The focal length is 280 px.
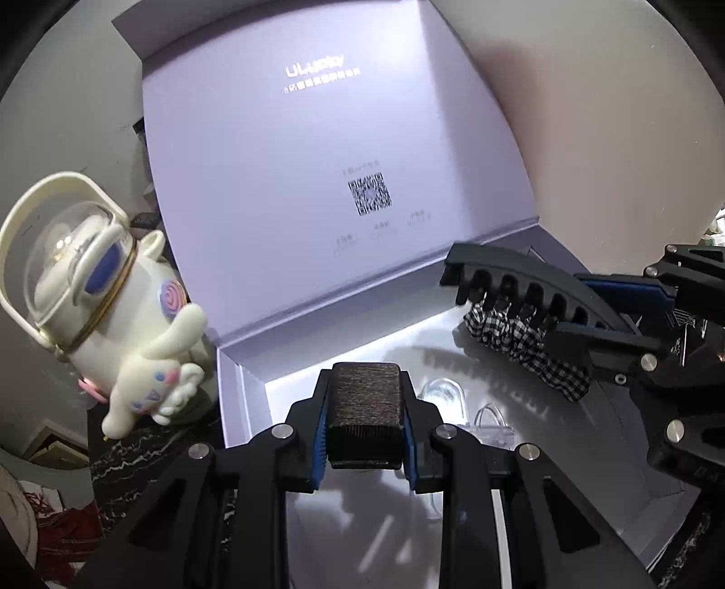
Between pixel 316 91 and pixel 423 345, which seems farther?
pixel 423 345

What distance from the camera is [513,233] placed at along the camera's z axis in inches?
6.08

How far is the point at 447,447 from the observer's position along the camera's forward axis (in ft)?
0.23

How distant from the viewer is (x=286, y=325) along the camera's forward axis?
0.478 ft

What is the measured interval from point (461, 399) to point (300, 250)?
0.412 feet

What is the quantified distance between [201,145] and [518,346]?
0.21 metres

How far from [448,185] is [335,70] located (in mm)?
96

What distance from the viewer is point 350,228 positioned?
13.8 cm

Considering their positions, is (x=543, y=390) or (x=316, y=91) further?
(x=543, y=390)

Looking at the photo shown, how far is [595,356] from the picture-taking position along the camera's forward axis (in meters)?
0.08

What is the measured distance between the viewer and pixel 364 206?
137mm

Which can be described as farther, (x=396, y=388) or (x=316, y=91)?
(x=316, y=91)

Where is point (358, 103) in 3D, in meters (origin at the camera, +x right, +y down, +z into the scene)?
(-0.001, -0.112, 0.124)

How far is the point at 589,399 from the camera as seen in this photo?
13.1 cm

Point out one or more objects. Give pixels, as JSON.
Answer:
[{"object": "dark marbled bench", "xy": [132, 453]}]

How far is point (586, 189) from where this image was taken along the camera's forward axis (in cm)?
12.4

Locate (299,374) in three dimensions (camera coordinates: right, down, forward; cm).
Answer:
(-4.1, 4.6, 18.1)

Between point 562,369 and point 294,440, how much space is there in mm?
149
